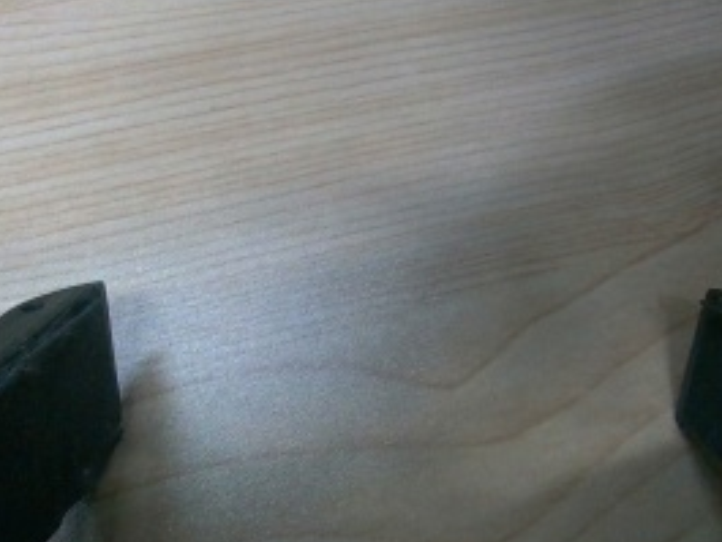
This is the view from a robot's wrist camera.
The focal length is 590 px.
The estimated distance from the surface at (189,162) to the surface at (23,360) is 8.5 centimeters.
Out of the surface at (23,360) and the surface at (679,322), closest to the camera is the surface at (23,360).
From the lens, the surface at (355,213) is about 14.4 centimeters away.
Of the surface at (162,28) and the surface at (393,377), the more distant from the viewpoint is the surface at (162,28).
